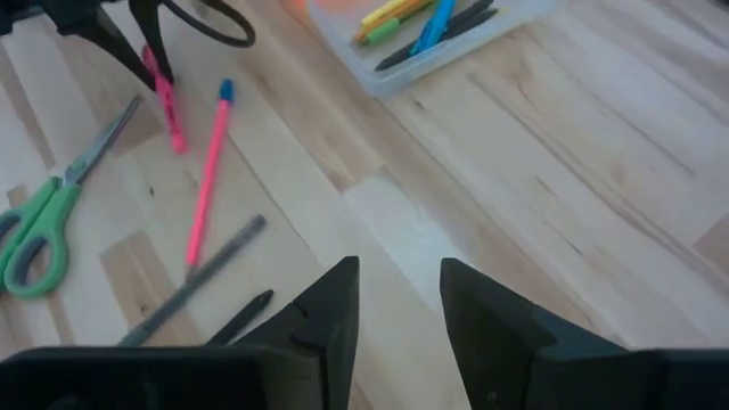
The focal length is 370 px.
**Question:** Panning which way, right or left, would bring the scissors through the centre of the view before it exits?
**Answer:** left

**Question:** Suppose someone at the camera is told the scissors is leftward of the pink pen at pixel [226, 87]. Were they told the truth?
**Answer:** yes

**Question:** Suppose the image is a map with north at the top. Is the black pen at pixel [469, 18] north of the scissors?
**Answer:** yes

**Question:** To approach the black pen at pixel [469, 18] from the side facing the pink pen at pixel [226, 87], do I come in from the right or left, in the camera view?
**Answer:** left

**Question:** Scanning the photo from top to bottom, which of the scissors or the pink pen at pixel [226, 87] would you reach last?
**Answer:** the scissors

